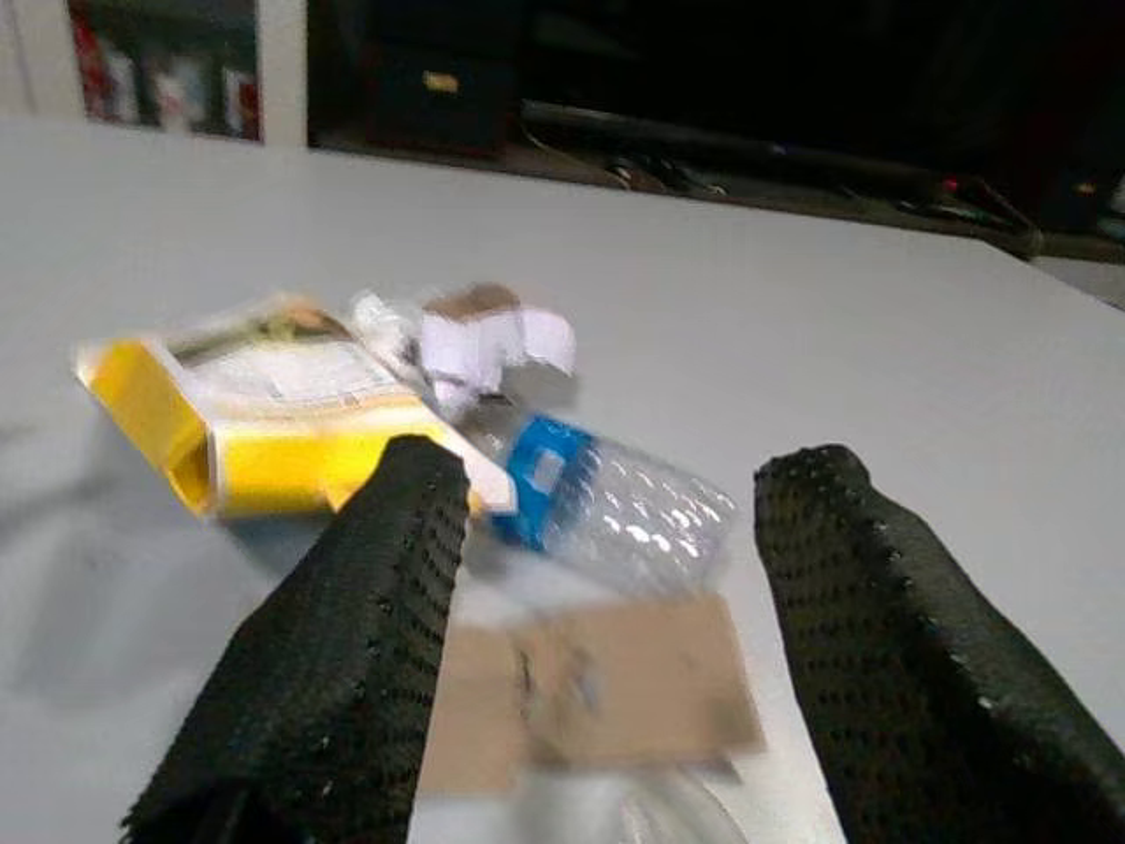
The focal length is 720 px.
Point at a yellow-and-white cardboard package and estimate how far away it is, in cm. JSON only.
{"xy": [264, 412], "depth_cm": 22.2}
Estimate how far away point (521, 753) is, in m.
0.210
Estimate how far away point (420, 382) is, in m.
0.352
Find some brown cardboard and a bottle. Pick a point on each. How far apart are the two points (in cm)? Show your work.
Brown cardboard: at (626, 684), depth ≈ 23.3 cm
Bottle: at (607, 509), depth ≈ 27.4 cm
Offset in the image plane ≈ 5.2 cm
Depth offset = 27.4 − 23.3 = 4.1 cm
Distance = √(offset in the image plane² + depth offset²) = √(5.2² + 4.1²) = 6.6 cm
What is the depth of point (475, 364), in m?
0.351
